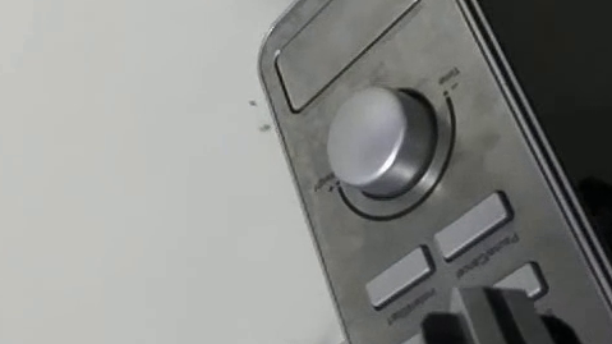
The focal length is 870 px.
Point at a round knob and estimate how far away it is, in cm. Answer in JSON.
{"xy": [380, 137], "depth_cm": 24.5}
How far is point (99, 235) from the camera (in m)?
0.413
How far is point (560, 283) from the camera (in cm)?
21.1
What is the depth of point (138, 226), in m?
0.415
